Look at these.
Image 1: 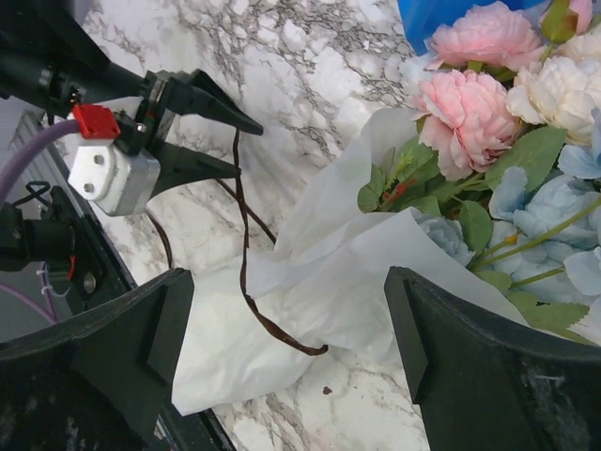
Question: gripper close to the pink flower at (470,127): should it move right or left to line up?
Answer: Right.

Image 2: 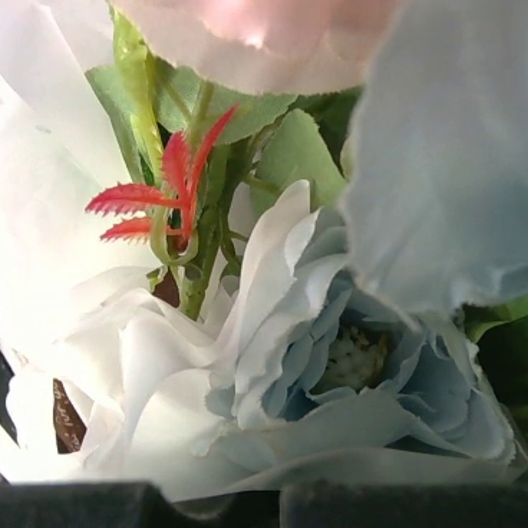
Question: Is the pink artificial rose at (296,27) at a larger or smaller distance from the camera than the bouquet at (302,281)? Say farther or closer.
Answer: Closer.

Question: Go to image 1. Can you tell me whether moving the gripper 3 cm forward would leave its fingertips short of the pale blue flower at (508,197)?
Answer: Yes.

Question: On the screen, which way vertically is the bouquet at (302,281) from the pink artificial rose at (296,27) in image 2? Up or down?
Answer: Down.

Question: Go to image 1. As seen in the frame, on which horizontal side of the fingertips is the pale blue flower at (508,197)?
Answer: Right.

